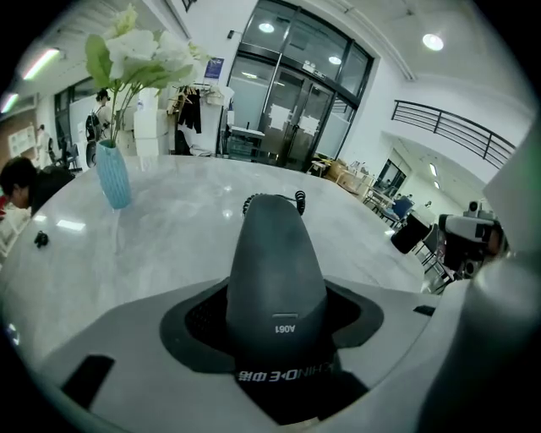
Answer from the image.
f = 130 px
Given 1.7 in, is the telephone at pixel (275, 262) nearer the camera than that? Return a boolean.
=> False
Work out how far the spot at (164, 273) is from the camera's viewpoint. (in inches)
=> About 4.7 in
Check whether the distance from the camera to the bench at pixel (168, 228) is below 2.8 in. Return a boolean.
=> False
Tell me how far into the scene the spot at (281, 182) sits, measured from the camera. (in inches)
=> About 17.2 in
Check whether the distance from the camera to the spot at (314, 126) is below 200 in. Return a boolean.
=> True
Looking at this photo, what's the depth of the spot at (241, 105)? (in inches)
=> About 85.9 in
Let me know the depth of the spot at (214, 205). (in inches)
=> About 9.7 in
If I'm looking through this camera, how far away is the spot at (228, 124)? (in inches)
=> About 78.7 in
